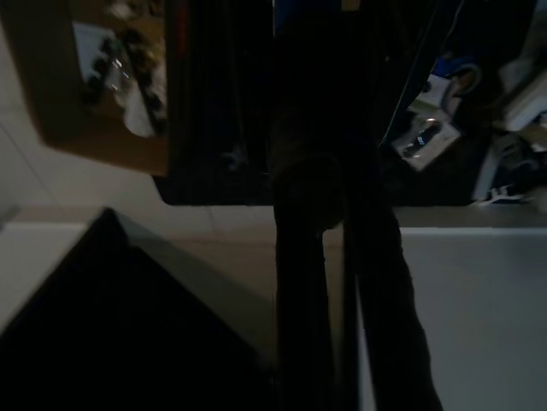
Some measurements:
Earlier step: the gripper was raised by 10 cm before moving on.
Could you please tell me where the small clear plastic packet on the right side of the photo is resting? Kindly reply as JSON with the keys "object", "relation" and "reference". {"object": "small clear plastic packet", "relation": "on", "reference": "dark surface"}
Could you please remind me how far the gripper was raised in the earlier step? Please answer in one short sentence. The gripper was raised by 10 cm.
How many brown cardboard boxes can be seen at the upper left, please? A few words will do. One box.
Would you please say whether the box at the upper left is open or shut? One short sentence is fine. The box is open.
Check whether the distance from the camera to pixel (25, 42) exceeds 0.31 m. Reply YES or NO. YES.
